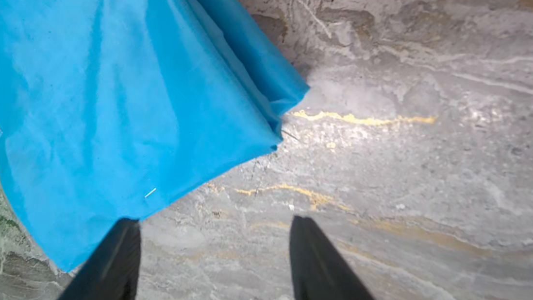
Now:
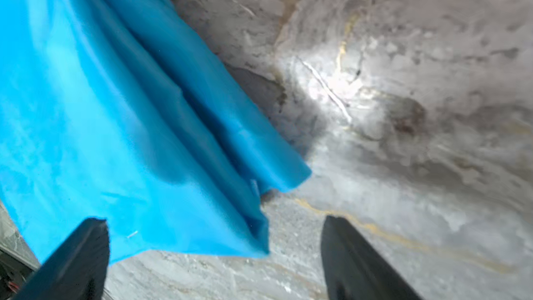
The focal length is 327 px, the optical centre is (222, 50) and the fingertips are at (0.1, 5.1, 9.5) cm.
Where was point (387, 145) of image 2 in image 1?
[354, 47]
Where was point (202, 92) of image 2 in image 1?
[236, 33]
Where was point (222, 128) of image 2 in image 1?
[250, 60]
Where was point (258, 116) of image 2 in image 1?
[272, 46]
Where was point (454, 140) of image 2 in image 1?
[391, 33]
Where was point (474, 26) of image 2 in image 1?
out of view
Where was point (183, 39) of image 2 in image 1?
out of view
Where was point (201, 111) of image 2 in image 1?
[235, 49]
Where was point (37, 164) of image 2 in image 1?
[71, 127]
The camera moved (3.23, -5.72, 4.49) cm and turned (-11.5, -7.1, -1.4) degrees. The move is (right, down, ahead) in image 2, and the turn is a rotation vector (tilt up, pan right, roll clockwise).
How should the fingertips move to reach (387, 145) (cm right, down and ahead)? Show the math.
Same point in image 1: (354, 47)
Lens distortion: small
Without the rotation = (354, 47) rotated by (11.5, 7.1, 1.4) degrees = (408, -18)
Disparity in y = -18 - 145 = -163 px
Pixels from centre = -18 - 50 = -68 px
Depth = (focal length * move down - pixels from centre * move ahead) / disparity = (327 * (-5.72) - (-68) * 4.49) / (-163) = (-1870.44 - (-305.32)) / (-163) = -1565.12 / (-163) = 9.6 cm
Right of the camera ~ 4.8 cm
Down from the camera ~ 2.6 cm
From the fingertips = (right, down, depth) - fingertips = (4.8, 2.6, 9.6) - (0.1, 5.1, 9.5) = (4.7, -2.5, 0.1) cm
Between the fingers? no
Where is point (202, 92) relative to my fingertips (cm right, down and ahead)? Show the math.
Same point in image 1: (236, 33)
Lens distortion: small
Without the rotation = (236, 33) rotated by (11.5, 7.1, 1.4) degrees = (280, -34)
Disparity in y = -34 - 92 = -126 px
Pixels from centre = -34 - 50 = -84 px
Depth = (focal length * move down - pixels from centre * move ahead) / disparity = (327 * (-5.72) - (-84) * 4.49) / (-126) = (-1870.44 - (-377.16)) / (-126) = -1493.28 / (-126) = 11.9 cm
Right of the camera = (x - centre x) * depth / focal length = (202 - 222) * 11.9 / 327 = -0.7 cm
Down from the camera = (y - centre y) * depth / focal length = (92 - 50) * 11.9 / 327 = 1.5 cm
From the fingertips = (right, down, depth) - fingertips = (-0.7, 1.5, 11.9) - (0.1, 5.1, 9.5) = (-0.8, -3.6, 2.4) cm
Between the fingers? no
